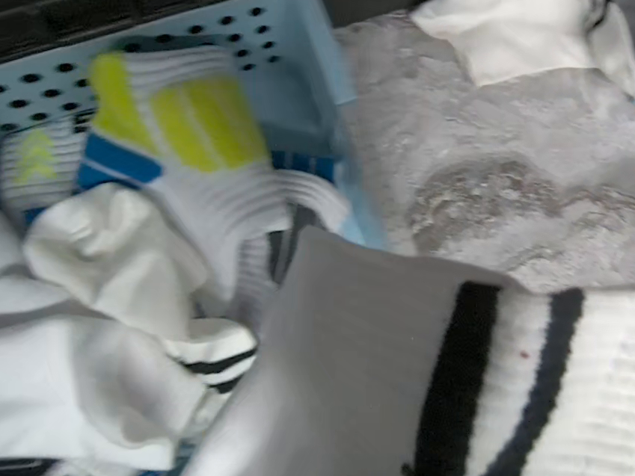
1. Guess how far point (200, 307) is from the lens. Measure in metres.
0.26 m
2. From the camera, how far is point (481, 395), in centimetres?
9 cm
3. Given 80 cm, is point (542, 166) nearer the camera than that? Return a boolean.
true
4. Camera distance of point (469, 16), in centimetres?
31 cm
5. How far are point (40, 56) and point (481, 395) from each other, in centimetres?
24 cm
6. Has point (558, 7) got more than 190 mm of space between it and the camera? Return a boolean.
true
